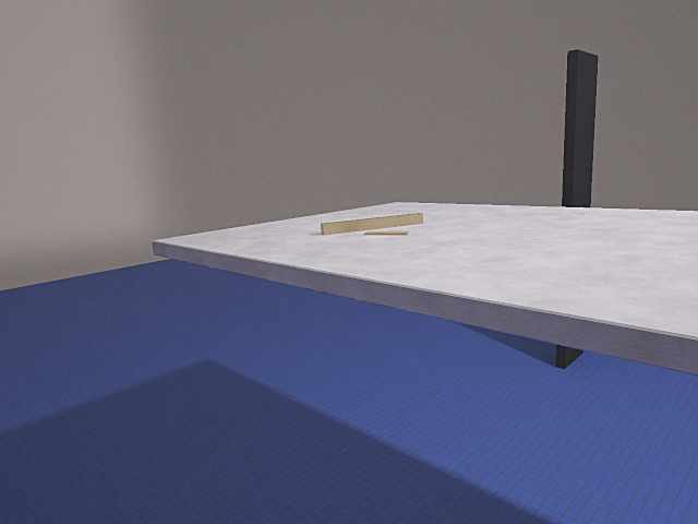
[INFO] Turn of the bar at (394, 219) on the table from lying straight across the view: 24°
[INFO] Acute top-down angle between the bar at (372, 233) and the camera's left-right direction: 18°
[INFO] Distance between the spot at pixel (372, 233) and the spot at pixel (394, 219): 0.105 m
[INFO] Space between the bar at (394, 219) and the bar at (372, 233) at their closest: 0.037 m
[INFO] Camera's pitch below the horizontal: 12°
